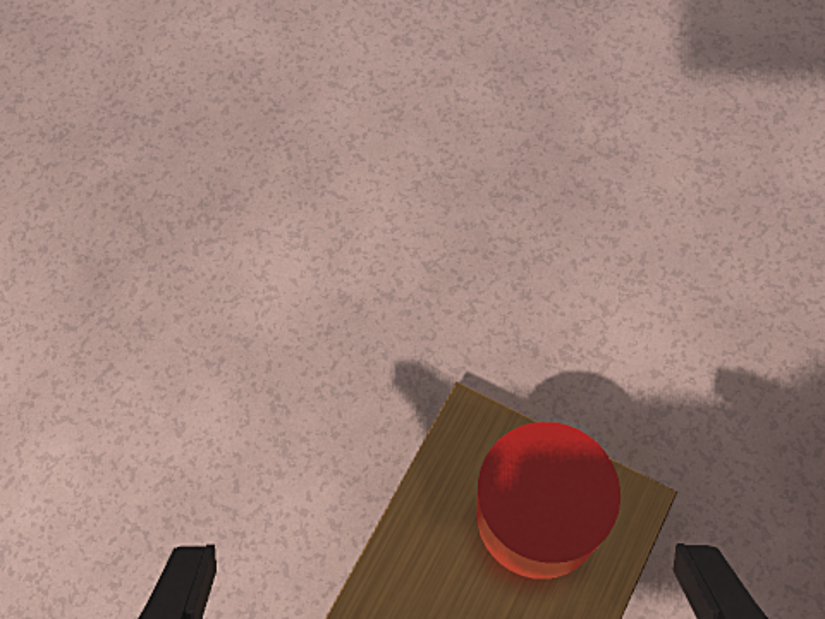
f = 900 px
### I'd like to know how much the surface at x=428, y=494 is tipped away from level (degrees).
0 degrees.

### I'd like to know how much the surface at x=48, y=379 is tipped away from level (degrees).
0 degrees.

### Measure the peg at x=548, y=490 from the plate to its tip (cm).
3.3 cm.

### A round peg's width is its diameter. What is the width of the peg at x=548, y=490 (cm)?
3.6 cm.

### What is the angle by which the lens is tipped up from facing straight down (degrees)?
23 degrees.

